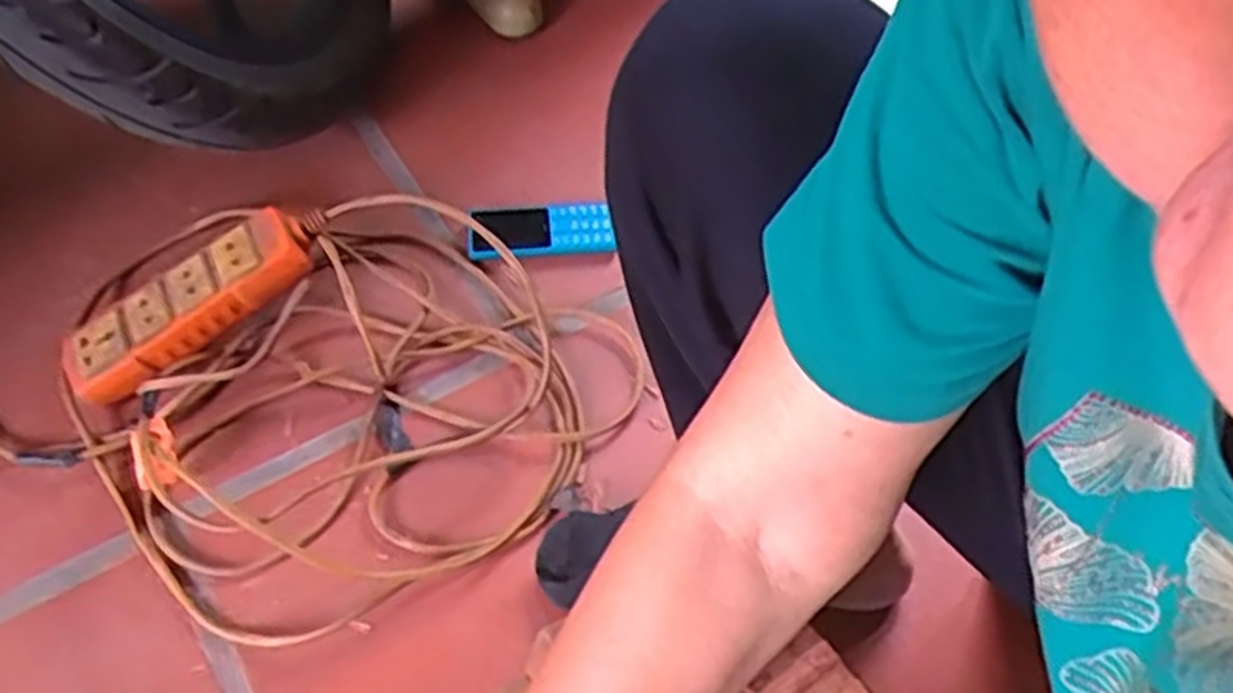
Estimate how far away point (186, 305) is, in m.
0.691
